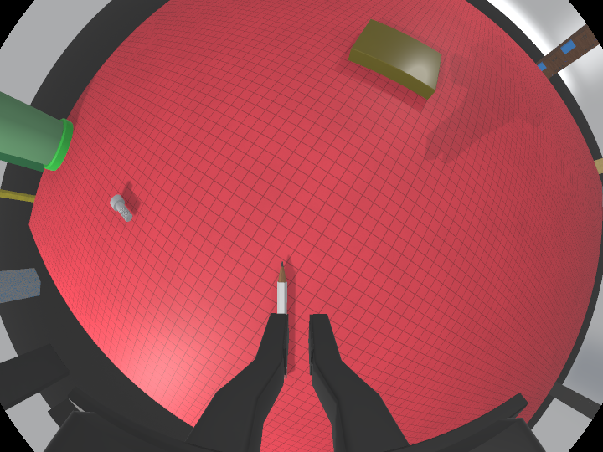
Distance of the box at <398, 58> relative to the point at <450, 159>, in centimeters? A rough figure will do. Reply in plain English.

Measured point to point, the point at <450, 159> and the box at <398, 58> are 12 cm apart.

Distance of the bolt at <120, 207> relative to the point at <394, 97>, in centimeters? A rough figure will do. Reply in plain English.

Measured point to point, the point at <394, 97> and the bolt at <120, 207> are 31 cm apart.

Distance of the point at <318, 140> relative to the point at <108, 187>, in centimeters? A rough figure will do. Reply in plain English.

Measured point to point, the point at <108, 187> and the point at <318, 140> are 25 cm apart.

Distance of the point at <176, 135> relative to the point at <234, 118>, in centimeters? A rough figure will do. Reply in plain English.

Measured point to point, the point at <234, 118> and the point at <176, 135> are 6 cm apart.

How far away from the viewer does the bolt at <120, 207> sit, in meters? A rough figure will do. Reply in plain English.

From where the picture was taken, the bolt at <120, 207> is about 0.17 m away.

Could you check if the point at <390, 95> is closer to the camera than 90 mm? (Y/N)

N

